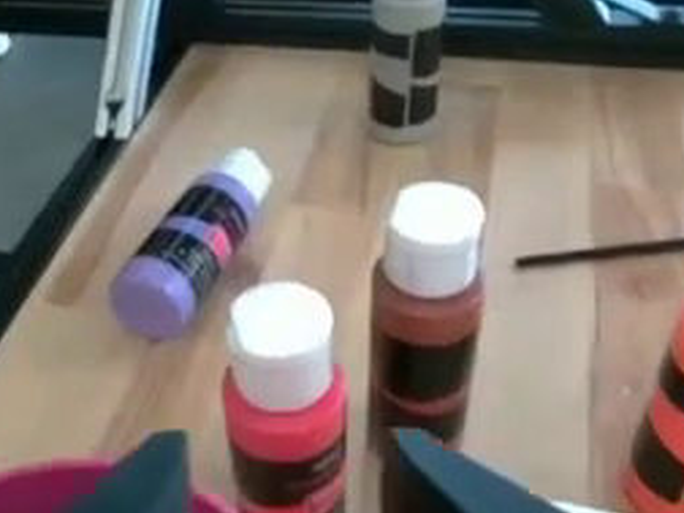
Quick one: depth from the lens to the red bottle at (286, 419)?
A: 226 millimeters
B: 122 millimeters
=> A: 226 millimeters
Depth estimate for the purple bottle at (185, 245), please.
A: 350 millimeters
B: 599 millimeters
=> A: 350 millimeters
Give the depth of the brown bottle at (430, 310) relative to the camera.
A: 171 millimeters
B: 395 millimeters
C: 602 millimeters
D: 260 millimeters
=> D: 260 millimeters
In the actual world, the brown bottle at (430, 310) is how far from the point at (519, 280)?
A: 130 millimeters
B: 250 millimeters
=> A: 130 millimeters
